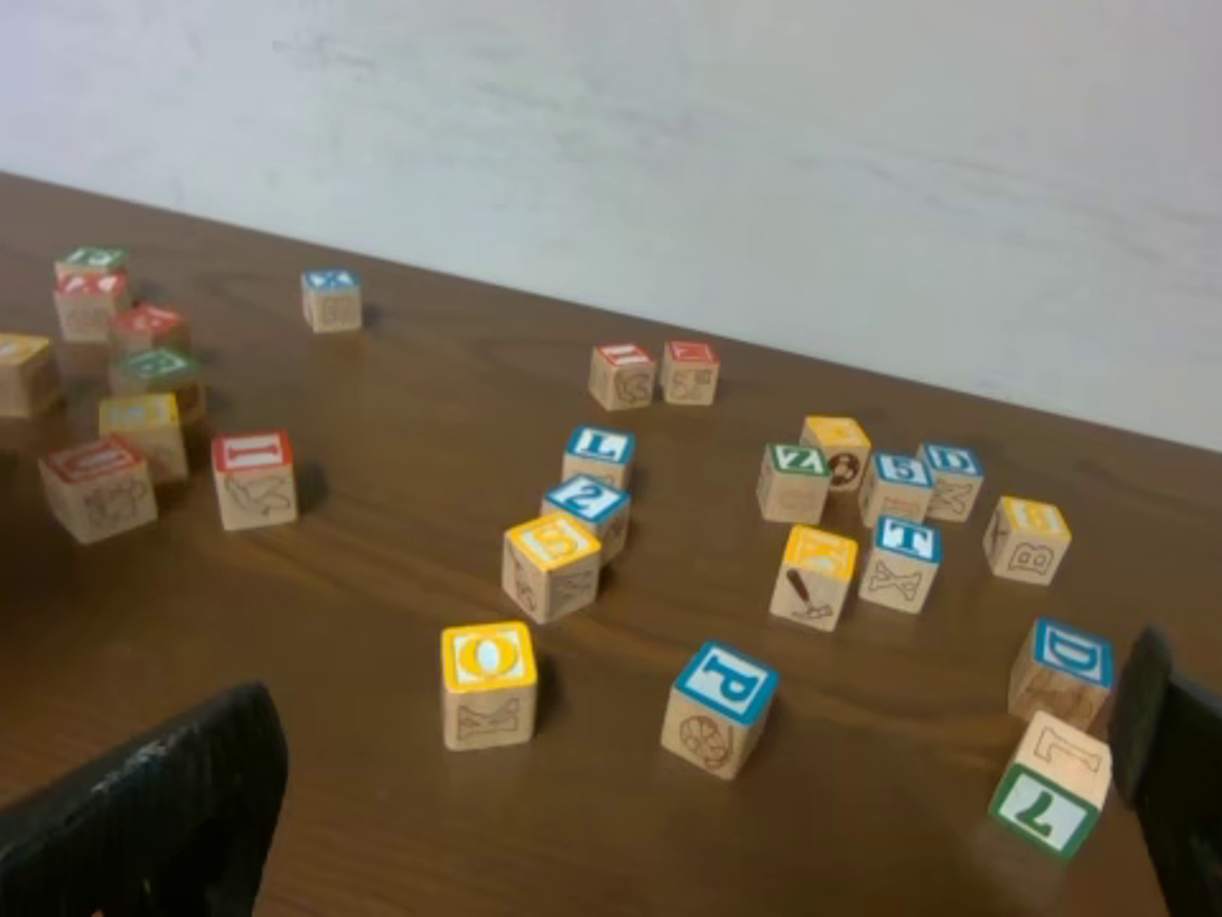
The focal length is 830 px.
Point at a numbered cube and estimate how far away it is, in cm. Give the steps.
Pixel: (726, 686)
Opposite edges: (690, 763), (743, 656)
Size in pixels = √((743 − 690)² + (763 − 656)²) = 119 px
Physical size ≈ 4.2 cm
Depth = focal length × physical size ÷ size in pixels = 830 × 4.2 ÷ 119 = 29.3 cm
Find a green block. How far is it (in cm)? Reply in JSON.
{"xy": [1037, 806], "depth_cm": 28.4}
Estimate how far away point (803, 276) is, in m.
0.594
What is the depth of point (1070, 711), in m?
0.323
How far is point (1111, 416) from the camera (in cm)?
60.0
